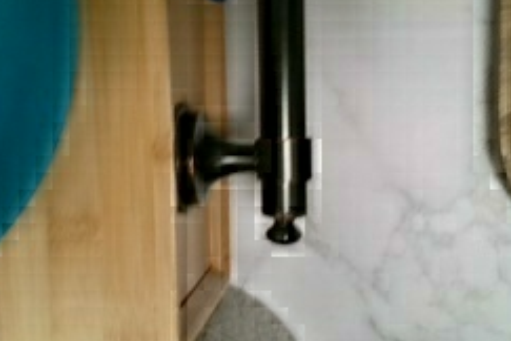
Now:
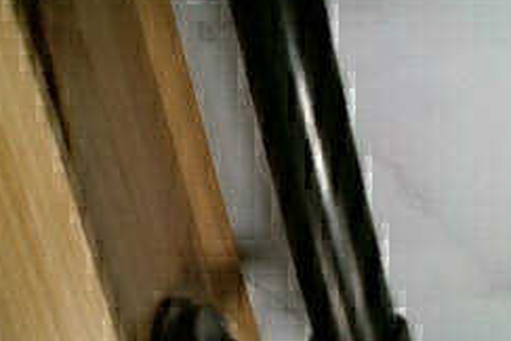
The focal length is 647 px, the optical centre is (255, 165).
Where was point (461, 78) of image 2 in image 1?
[391, 44]
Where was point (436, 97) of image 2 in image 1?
[373, 52]
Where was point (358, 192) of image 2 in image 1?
[301, 55]
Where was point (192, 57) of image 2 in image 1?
out of view
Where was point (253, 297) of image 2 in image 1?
hidden
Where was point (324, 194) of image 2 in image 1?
[283, 49]
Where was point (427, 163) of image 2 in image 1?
[360, 93]
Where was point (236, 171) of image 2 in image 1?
[239, 72]
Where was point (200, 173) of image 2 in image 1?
[216, 63]
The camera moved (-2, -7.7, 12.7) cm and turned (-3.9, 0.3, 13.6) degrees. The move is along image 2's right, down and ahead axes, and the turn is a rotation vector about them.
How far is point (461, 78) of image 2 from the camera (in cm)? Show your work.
Same point in image 1: (391, 44)
Lens distortion: small
With the camera's turn undone = (391, 44) rotated by (3.9, -0.3, -13.6) degrees = (352, -31)
Parallax in x = 352 - 461 = -109 px
Pixels from centre = 352 - 255 = 97 px
Depth = (focal length * move right - pixels from centre * move ahead) / parallax = (647 * (-2) - 97 * 12.7) / (-109) = (-1294 - 1231.9) / (-109) = -2525.9 / (-109) = 23.2 cm
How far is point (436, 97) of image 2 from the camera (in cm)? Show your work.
Same point in image 1: (373, 52)
Lens distortion: small
With the camera's turn undone = (373, 52) rotated by (3.9, -0.3, -13.6) degrees = (336, -18)
Parallax in y = -18 - 97 = -115 px
Pixels from centre = -18 - 165 = -183 px
Depth = (focal length * move down - pixels from centre * move ahead) / parallax = (647 * (-7.7) - (-183) * 12.7) / (-115) = (-4981.9 - (-2324.1)) / (-115) = -2657.8 / (-115) = 23.1 cm
